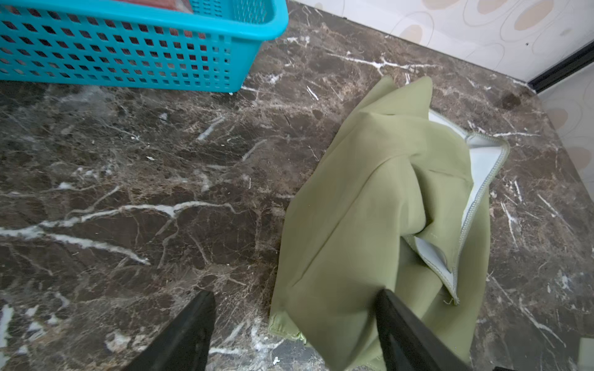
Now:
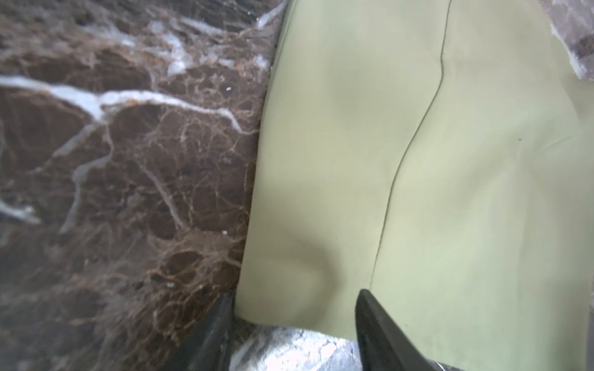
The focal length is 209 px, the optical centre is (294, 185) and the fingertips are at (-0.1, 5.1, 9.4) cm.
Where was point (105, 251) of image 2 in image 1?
[174, 276]
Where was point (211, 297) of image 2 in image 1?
[221, 298]
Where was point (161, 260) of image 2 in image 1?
[198, 279]
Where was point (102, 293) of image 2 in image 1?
[173, 296]
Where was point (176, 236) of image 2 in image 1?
[205, 267]
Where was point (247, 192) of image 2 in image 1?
[239, 243]
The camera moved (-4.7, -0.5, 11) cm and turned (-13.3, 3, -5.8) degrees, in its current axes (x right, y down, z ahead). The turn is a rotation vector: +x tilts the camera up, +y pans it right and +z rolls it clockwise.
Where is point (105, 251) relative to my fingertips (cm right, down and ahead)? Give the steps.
Same point in image 1: (174, 276)
Lens distortion: small
With the camera's turn undone = (174, 276) rotated by (13.3, -3, 5.8) degrees = (161, 212)
Disparity in x = 161 - 105 = 56 px
Pixels from centre = 161 - 294 = -133 px
Depth = (focal length * move right - pixels from centre * move ahead) / disparity = (209 * (-4.7) - (-133) * 11) / 56 = (-982.3 - (-1463)) / 56 = 480.7 / 56 = 8.6 cm
Right of the camera ~ -7.9 cm
Down from the camera ~ 2.5 cm
Offset = (right, down, depth) - fingertips = (-7.9, 2.5, 8.6) - (-0.1, 5.1, 9.4) = (-7.8, -2.6, -0.8) cm
Between the fingers? no
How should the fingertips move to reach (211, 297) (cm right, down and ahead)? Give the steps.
Same point in image 1: (221, 298)
Lens distortion: small, but non-square pixels can throw off triangulation
Estimated depth ~ 9.7 cm
Right of the camera ~ -3.9 cm
Down from the camera ~ 4.9 cm
Offset = (right, down, depth) - fingertips = (-3.9, 4.9, 9.7) - (-0.1, 5.1, 9.4) = (-3.8, -0.2, 0.3) cm
Between the fingers? maybe
